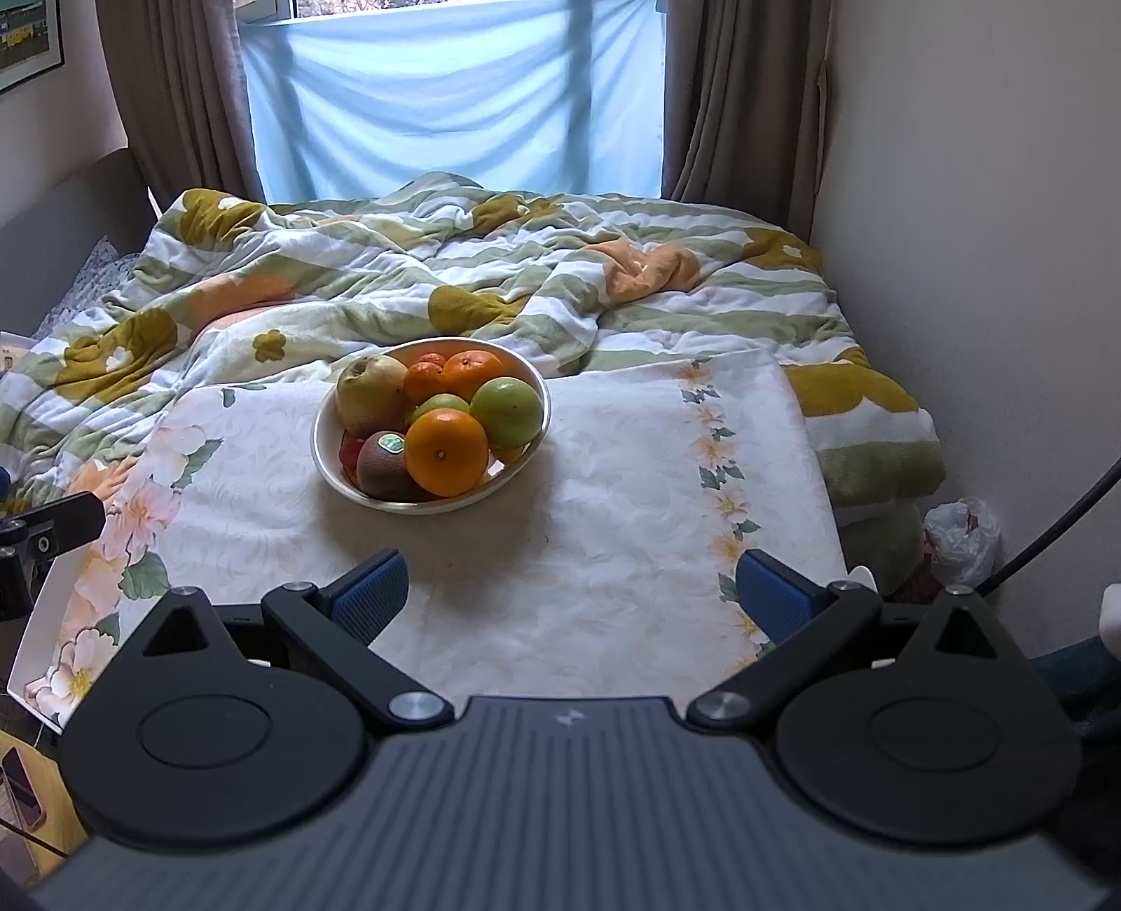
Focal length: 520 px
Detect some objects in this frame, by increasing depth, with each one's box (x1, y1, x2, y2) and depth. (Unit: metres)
- orange fruit: [404, 409, 489, 498], 0.330 m
- green apple: [469, 377, 544, 448], 0.365 m
- orange fruit: [402, 362, 447, 406], 0.392 m
- white bowl: [311, 337, 551, 515], 0.402 m
- orange fruit: [443, 350, 507, 402], 0.417 m
- white plastic bag: [923, 497, 1000, 587], 0.636 m
- patterned duvet: [0, 173, 944, 528], 0.871 m
- brown curtain: [663, 0, 831, 238], 1.152 m
- blue sheet: [241, 0, 665, 203], 1.302 m

